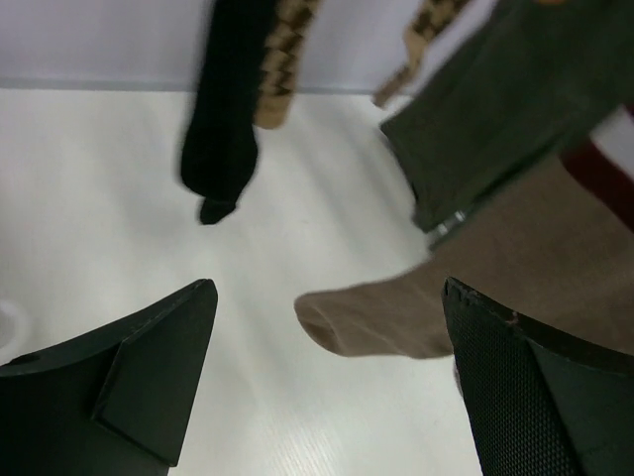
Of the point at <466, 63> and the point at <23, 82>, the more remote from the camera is the point at <466, 63>.
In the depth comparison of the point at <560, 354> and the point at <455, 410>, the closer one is the point at <560, 354>.
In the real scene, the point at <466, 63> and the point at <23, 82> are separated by 560mm, point to point.
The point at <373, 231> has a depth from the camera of 566mm.
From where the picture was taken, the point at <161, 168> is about 467mm away.
